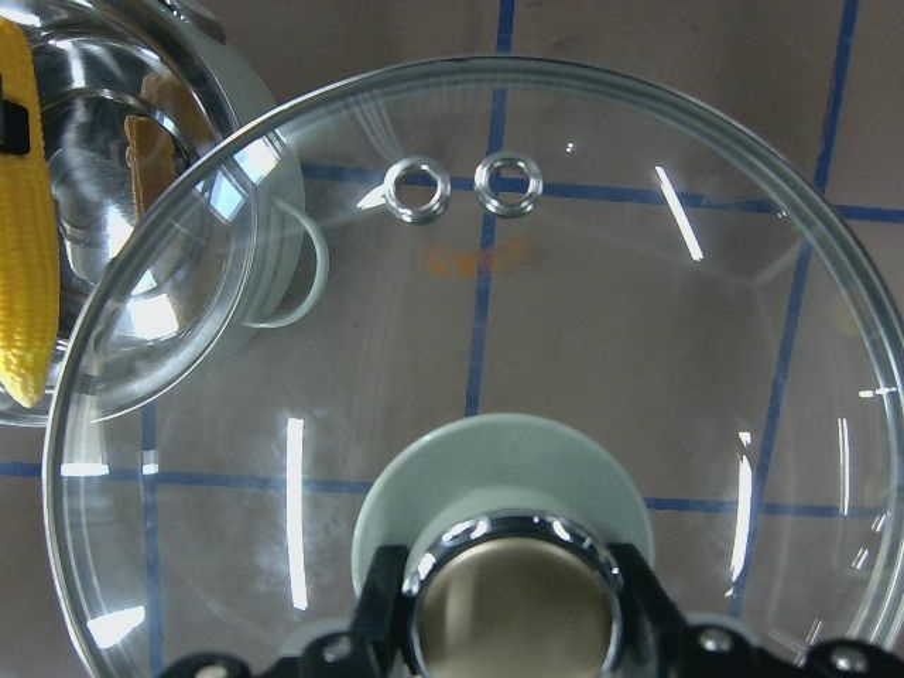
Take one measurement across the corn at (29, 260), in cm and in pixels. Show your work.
Actual span ≈ 18.0 cm
Edge pixels: (29, 50), (29, 406)
Span in pixels = 406 - 50 = 356 px
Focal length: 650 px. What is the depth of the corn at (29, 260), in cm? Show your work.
Depth = focal length × actual span / span in pixels = 650 × 18.0 / 356 = 32.9 cm
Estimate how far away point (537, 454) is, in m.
0.15
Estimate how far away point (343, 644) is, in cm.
10.9
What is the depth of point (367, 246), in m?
0.43
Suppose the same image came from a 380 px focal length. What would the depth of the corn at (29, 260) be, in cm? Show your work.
Depth = focal length × actual span / span in pixels = 380 × 18.0 / 356 = 19.2 cm
